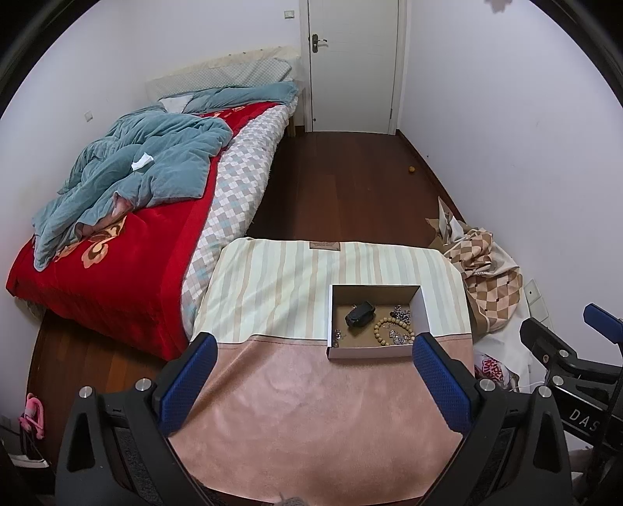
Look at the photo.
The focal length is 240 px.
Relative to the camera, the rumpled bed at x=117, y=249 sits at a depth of 51.2 cm.
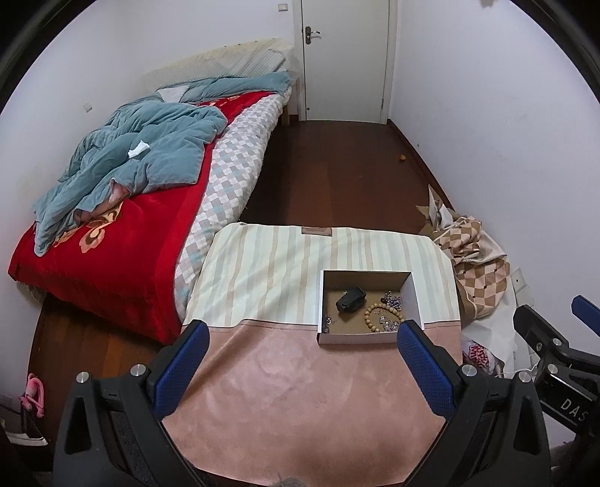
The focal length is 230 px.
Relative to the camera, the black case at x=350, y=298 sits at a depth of 39.1 cm.
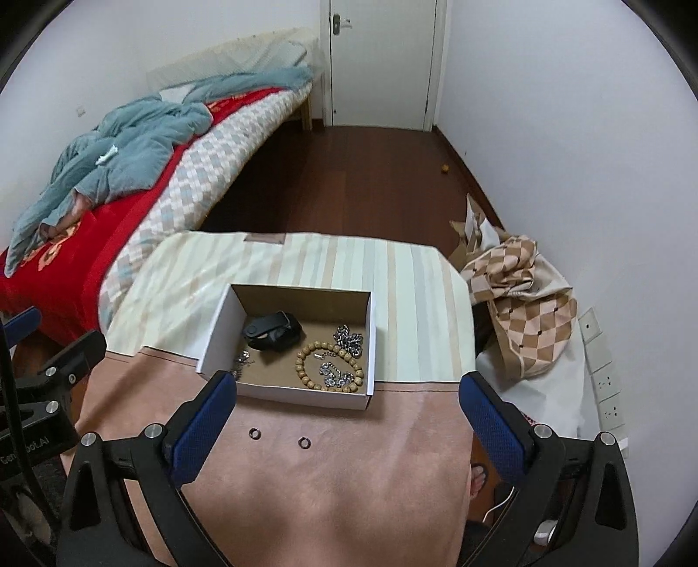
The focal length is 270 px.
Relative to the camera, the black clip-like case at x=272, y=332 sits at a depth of 31.0 cm.
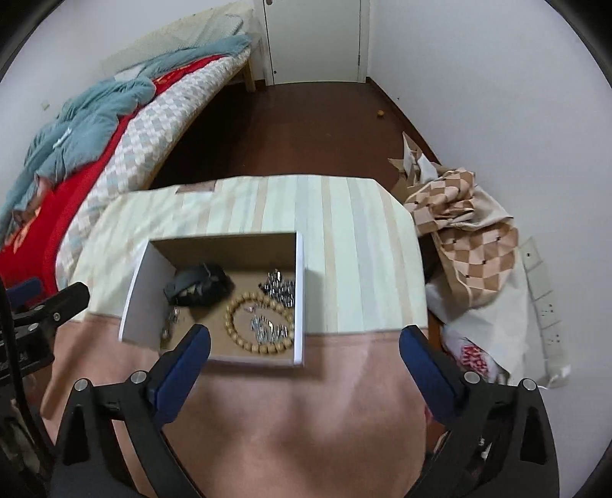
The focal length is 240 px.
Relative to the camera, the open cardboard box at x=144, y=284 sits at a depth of 21.2 cm.
